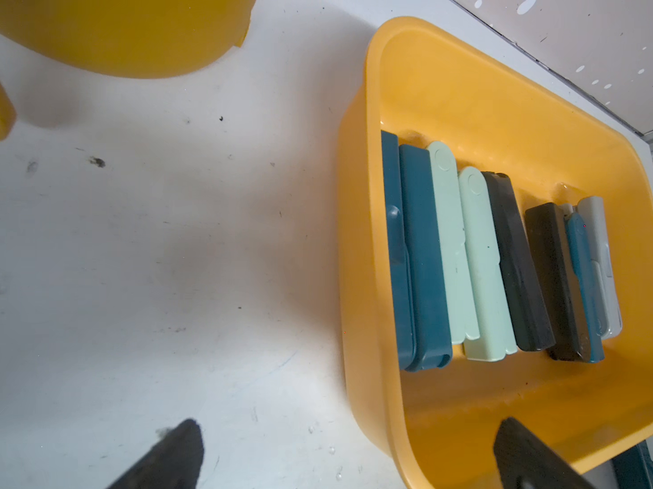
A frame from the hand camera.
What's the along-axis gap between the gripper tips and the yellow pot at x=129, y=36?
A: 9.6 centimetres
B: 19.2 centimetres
A: 9.6 centimetres

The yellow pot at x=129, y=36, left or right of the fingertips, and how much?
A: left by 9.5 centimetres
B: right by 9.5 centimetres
A: left by 9.5 centimetres

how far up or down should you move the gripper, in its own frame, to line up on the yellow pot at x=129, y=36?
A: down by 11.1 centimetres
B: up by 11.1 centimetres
B: up by 11.1 centimetres

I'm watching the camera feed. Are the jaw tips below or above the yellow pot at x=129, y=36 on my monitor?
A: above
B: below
B: below

